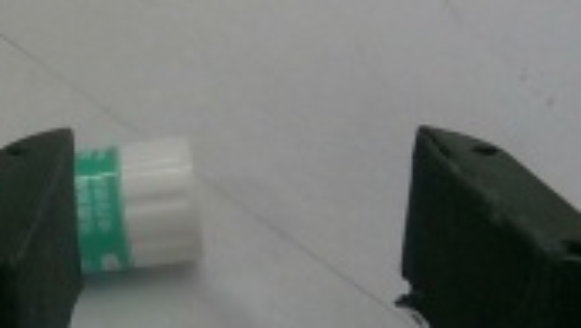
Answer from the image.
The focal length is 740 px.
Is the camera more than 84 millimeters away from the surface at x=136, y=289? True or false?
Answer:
true
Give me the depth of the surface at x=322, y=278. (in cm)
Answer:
15.5 centimeters
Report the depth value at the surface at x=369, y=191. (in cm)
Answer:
16.9 centimeters
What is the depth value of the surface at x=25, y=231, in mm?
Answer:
73 millimeters
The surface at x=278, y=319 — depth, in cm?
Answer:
14.8 centimeters
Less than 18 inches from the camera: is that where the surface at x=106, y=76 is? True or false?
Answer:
true
